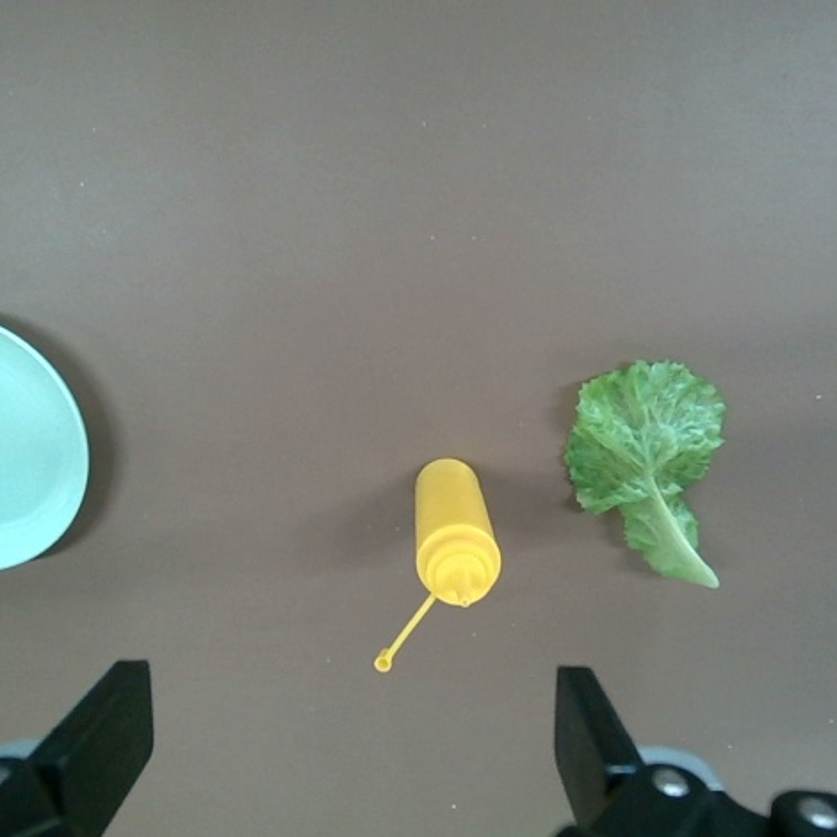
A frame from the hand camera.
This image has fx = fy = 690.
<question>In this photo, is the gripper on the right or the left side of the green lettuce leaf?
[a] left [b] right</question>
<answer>a</answer>
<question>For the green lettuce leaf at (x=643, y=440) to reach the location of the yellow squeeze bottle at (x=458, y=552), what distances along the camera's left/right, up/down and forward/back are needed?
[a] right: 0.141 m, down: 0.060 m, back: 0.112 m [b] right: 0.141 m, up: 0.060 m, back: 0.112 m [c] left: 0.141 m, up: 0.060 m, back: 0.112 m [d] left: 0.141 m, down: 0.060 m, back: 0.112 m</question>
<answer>d</answer>
